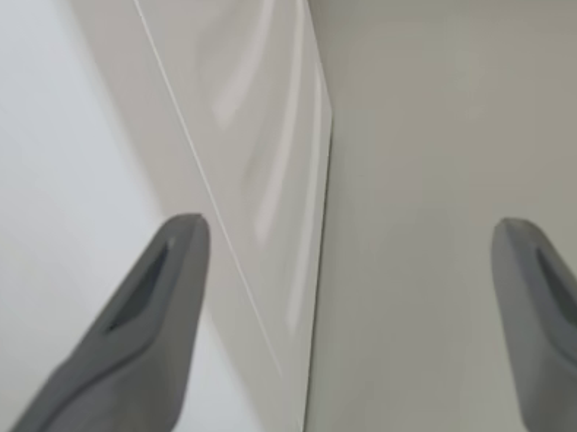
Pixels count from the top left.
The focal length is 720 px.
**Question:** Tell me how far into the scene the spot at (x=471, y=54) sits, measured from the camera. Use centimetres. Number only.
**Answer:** 77.2

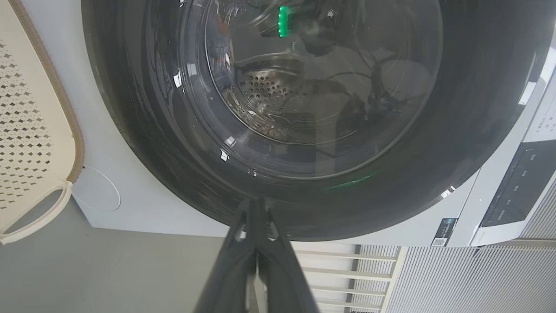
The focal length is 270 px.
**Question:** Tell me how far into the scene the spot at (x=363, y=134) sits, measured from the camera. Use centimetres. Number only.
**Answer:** 34.0

